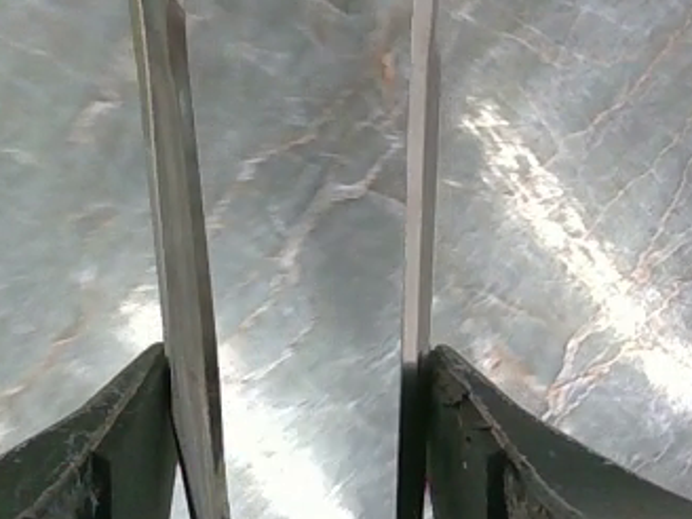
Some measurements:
The depth of the spot at (355,36) is 204 mm.
The distance from the camera to the spot at (488,45) is 203 mm.
The camera sees the spot at (680,441) at a depth of 219 mm.
The camera is separated from the spot at (380,416) by 223 mm.
Along the camera's viewing axis, the spot at (686,176) is 206 mm out.
In camera coordinates, the spot at (290,382) has a depth of 222 mm.
In this image, the depth of the spot at (237,199) is roughly 214 mm.
